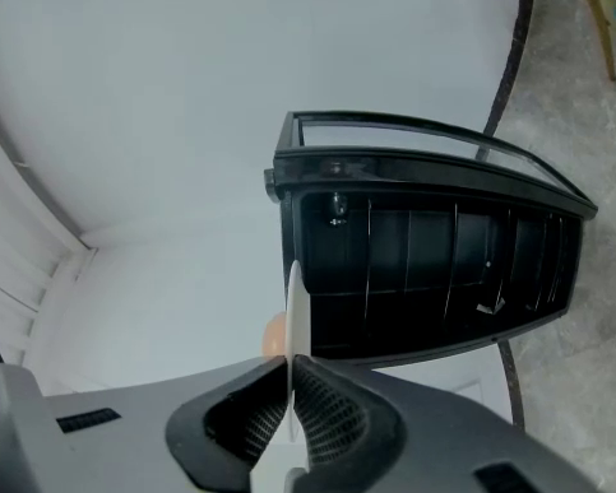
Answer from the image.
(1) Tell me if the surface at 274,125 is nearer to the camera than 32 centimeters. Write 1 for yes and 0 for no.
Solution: 0
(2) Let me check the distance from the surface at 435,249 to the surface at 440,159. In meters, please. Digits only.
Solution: 0.489
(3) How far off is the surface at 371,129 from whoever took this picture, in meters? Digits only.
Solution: 0.523
